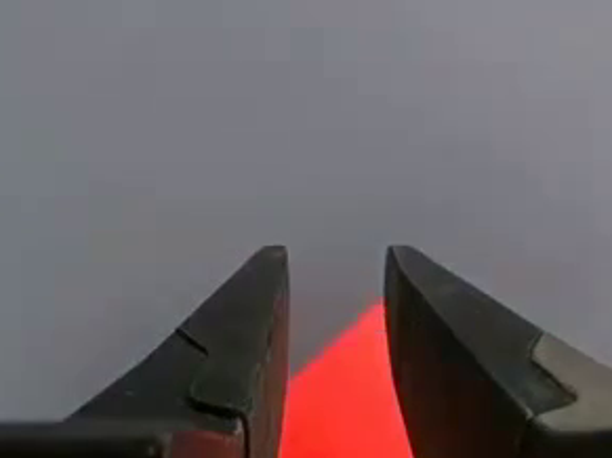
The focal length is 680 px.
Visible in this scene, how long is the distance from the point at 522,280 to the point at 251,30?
4.03 inches

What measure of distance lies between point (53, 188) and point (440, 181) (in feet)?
0.359

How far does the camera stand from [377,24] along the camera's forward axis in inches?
7.62

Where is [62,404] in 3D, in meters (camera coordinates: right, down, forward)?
(-0.067, 0.048, 0.192)

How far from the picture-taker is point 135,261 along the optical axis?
0.193 m

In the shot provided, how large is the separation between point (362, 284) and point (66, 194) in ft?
0.288

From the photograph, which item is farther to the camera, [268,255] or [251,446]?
[268,255]

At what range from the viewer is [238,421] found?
6.0 centimetres

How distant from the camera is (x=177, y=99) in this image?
7.72 inches

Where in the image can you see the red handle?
(341, 402)

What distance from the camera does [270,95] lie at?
7.65 inches

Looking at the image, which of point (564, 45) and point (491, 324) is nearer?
point (491, 324)

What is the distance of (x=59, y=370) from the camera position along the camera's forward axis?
192 millimetres

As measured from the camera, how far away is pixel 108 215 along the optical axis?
0.195 m

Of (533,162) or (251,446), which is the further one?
(533,162)

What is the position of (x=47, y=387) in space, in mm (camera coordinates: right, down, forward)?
(-71, 43, 192)

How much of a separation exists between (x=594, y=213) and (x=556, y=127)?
25 millimetres

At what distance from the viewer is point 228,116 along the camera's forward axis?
0.195m
